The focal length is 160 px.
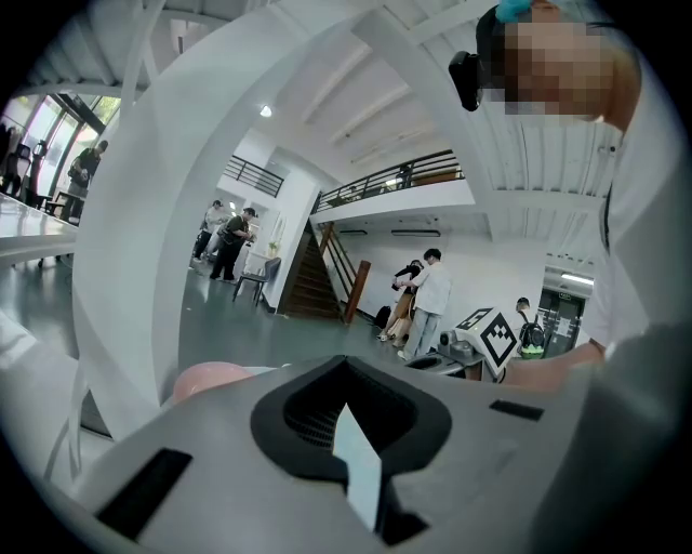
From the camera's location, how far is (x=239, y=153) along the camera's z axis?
3752mm

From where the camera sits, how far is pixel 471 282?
255.9 centimetres

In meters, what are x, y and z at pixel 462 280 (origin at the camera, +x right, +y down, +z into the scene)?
(2.199, 0.072, 2.693)

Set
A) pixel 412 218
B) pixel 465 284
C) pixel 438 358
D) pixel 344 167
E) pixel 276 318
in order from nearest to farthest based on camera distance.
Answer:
pixel 438 358 → pixel 276 318 → pixel 465 284 → pixel 412 218 → pixel 344 167

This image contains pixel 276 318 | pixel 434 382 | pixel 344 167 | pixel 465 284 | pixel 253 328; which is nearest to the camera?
pixel 434 382

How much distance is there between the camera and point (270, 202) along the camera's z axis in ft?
15.556

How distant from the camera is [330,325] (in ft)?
8.761

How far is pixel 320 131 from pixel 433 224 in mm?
5135

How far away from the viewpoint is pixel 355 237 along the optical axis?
4.812 metres

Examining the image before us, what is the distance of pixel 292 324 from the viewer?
7.181 ft

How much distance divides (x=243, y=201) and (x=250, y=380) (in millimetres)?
5757

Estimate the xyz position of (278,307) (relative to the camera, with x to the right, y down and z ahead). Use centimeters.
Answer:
(-97.8, 45.3, 226.8)

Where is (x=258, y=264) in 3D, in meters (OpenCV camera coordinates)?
(-1.402, -0.202, 2.468)

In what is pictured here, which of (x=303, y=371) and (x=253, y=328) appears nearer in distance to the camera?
(x=303, y=371)

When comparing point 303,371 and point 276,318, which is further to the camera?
point 276,318

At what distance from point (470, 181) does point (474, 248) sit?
1.668m

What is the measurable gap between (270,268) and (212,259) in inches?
96.15

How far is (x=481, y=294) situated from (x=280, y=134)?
7.098 meters

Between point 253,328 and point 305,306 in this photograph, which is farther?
point 305,306

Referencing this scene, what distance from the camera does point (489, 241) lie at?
2.458 meters

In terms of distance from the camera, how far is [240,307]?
6.663 ft

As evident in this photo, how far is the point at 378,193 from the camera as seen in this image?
3638 mm

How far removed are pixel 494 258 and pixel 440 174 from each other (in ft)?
5.915
